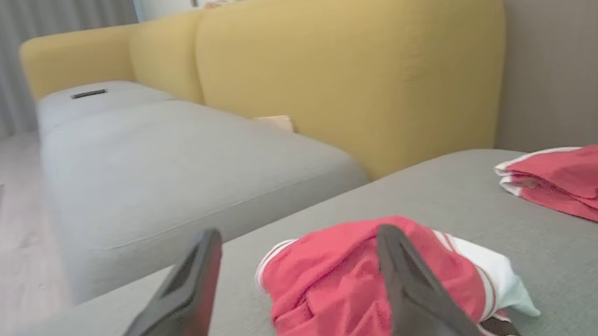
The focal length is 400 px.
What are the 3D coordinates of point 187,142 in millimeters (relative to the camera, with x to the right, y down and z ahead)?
(-253, -58, 905)

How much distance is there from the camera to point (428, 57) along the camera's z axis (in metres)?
0.730

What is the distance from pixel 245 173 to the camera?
72.4 centimetres

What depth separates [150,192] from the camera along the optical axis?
672 millimetres

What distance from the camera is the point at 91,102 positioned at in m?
1.661

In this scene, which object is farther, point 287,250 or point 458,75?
point 458,75

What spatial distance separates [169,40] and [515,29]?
1466 mm

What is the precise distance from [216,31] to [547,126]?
42.09 inches

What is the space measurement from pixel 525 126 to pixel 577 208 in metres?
0.507

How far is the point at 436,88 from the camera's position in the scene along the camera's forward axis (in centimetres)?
75.5

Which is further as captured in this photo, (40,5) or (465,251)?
(40,5)

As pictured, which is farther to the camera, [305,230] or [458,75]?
[458,75]

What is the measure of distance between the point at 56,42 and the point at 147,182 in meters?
2.304

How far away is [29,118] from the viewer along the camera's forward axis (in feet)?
10.523

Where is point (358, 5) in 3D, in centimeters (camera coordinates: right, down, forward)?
(11.6, -31.7, 80.0)

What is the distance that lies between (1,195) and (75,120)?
33.53 inches

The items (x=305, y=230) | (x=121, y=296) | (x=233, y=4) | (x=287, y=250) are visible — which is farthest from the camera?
(x=233, y=4)

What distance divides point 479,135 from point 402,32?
301 mm

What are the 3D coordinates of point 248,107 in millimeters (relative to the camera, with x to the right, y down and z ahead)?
(-166, -197, 1317)

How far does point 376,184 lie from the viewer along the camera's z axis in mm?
582

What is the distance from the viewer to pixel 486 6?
77.3 centimetres

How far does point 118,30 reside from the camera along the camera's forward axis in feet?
8.642

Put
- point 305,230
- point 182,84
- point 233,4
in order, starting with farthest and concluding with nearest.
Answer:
point 182,84
point 233,4
point 305,230
